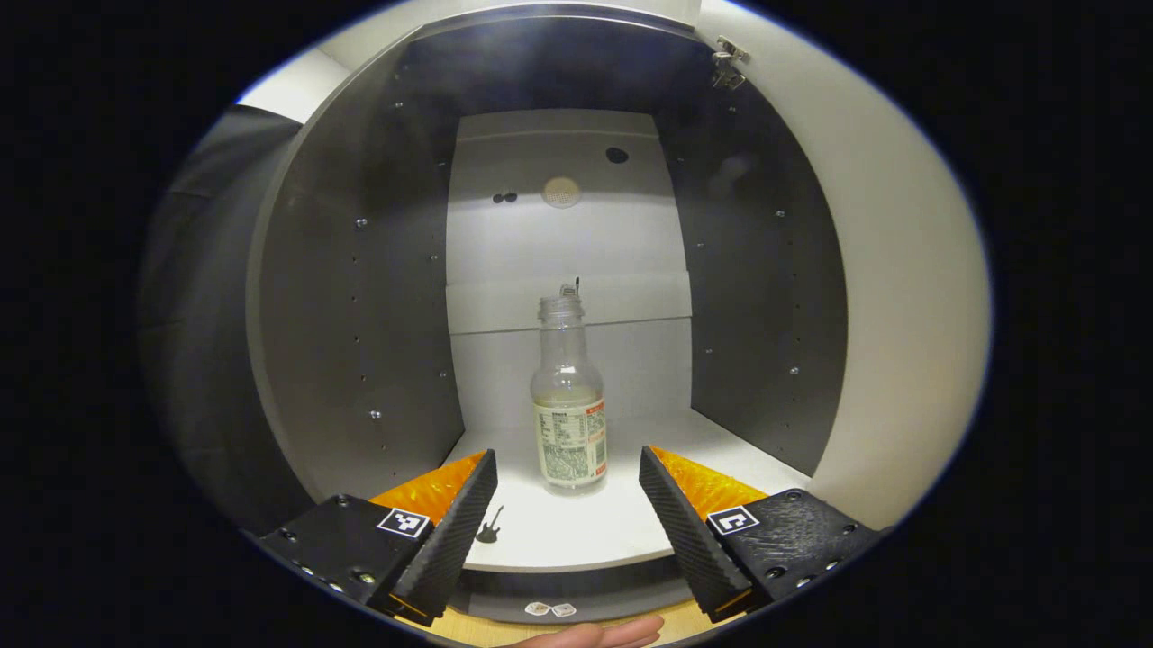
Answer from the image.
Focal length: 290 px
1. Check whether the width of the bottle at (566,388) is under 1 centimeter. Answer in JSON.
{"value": false}
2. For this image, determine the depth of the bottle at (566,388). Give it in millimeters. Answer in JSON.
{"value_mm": 96}
